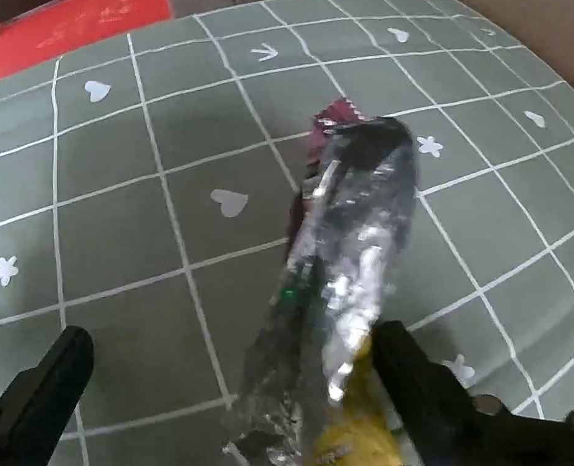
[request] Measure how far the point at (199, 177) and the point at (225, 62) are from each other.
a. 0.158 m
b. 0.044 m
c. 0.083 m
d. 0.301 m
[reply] c
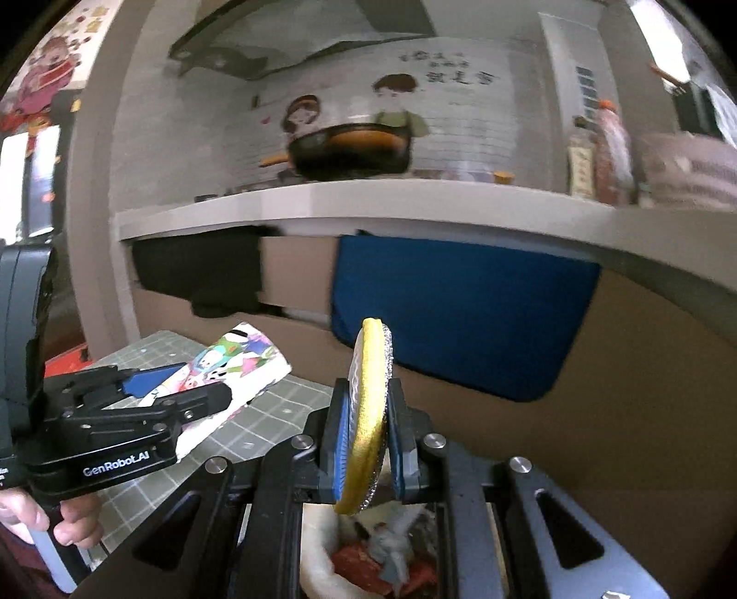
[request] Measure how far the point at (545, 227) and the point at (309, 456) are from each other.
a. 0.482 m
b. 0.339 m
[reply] b
